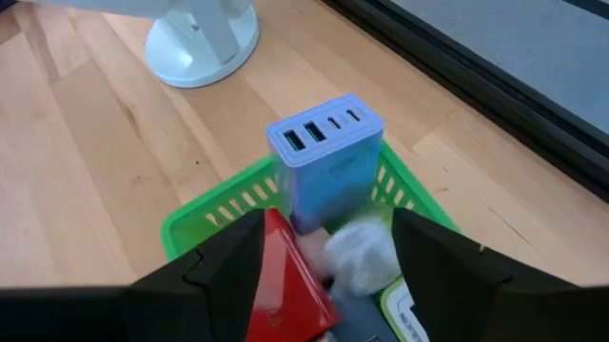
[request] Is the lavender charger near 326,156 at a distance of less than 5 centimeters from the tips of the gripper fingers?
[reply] yes
